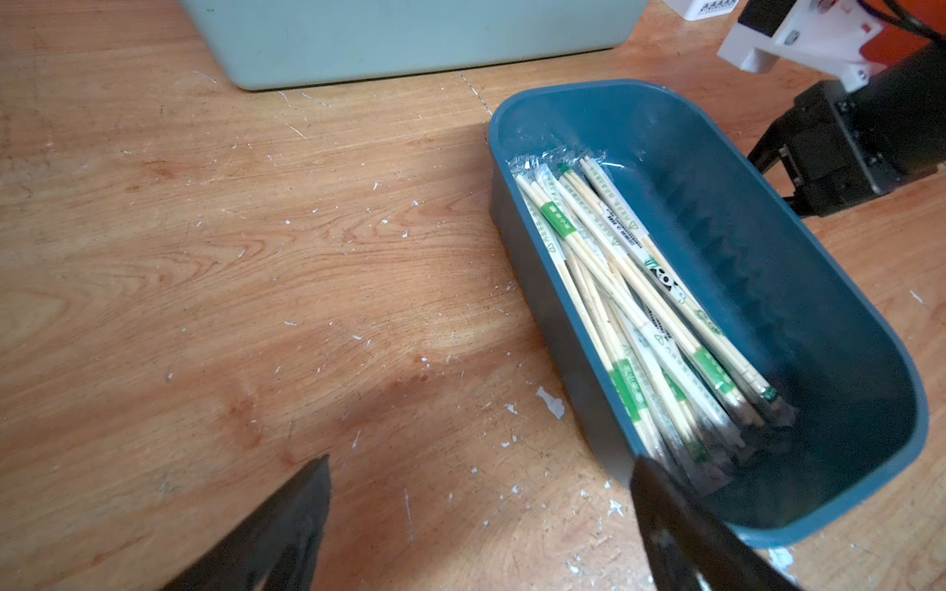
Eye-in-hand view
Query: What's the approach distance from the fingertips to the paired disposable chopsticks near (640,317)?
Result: 11.6 cm
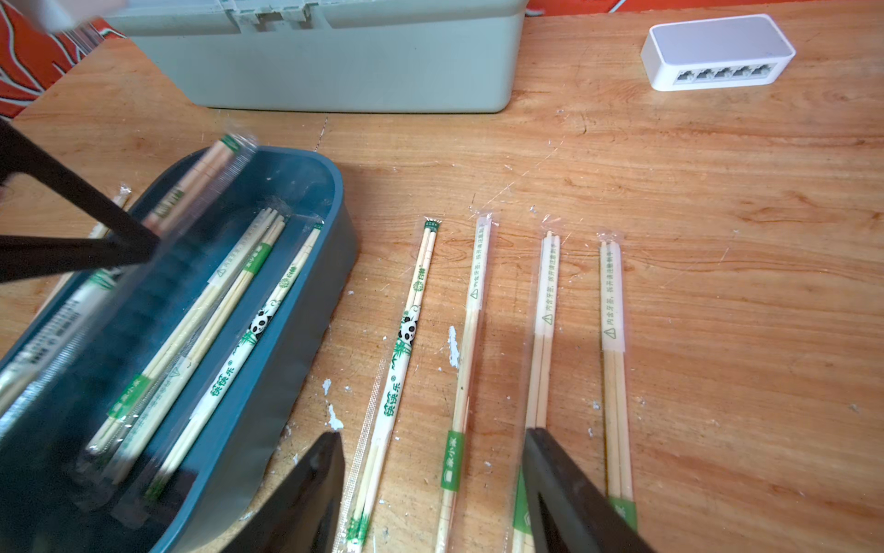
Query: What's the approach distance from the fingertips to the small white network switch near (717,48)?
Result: 28.0 cm
